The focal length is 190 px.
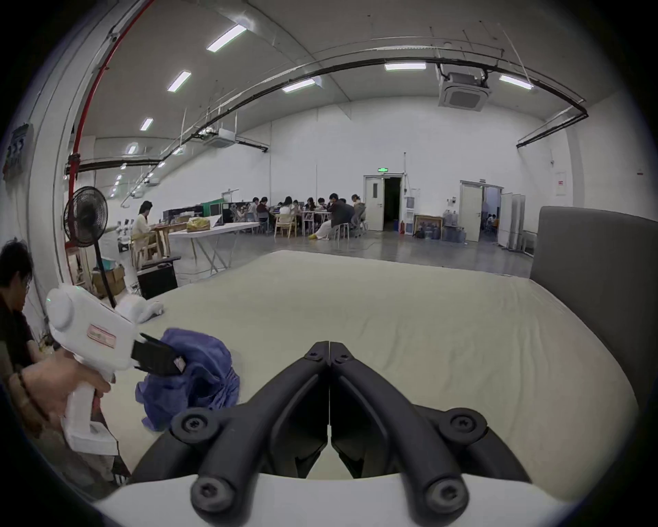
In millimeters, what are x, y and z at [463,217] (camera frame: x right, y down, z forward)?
(4745, -1652, 5707)

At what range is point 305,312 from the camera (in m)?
0.66

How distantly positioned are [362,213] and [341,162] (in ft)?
8.67

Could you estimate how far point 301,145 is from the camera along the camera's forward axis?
23.875ft

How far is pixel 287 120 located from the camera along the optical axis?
7.14 m

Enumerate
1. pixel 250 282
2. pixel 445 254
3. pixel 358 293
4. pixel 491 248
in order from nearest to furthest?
pixel 358 293 → pixel 250 282 → pixel 445 254 → pixel 491 248

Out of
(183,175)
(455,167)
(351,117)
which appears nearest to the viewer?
(455,167)

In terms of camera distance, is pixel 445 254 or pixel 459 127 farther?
pixel 459 127

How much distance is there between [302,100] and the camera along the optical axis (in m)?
5.85

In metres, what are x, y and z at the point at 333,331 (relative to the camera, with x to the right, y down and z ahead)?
(0.013, 0.198, 0.546)

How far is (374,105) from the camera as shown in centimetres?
568.4

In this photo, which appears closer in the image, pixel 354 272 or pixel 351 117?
pixel 354 272

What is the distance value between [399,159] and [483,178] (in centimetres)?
319.1

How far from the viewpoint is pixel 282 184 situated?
26.583ft

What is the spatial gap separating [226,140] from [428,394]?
7.19 meters

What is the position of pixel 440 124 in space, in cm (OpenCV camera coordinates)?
(396.7, -496.6, 501.5)

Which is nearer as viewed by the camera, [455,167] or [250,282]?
[250,282]

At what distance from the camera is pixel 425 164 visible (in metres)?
5.74

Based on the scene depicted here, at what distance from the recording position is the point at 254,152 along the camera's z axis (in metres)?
8.20

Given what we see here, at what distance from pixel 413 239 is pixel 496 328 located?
18.581 feet

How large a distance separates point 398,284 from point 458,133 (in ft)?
24.48

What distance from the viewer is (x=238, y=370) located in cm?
38.1

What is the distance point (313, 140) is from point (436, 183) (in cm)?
510.4
